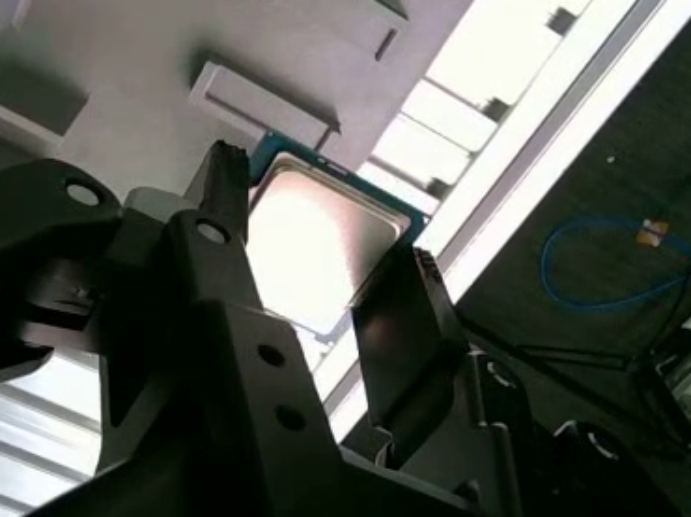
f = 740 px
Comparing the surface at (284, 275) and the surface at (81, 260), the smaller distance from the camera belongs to the surface at (81, 260).
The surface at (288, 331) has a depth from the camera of 3.7 inches.
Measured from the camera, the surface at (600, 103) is 12.2 inches away.
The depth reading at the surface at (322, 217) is 6.1 inches.
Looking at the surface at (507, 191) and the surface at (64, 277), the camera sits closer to the surface at (64, 277).
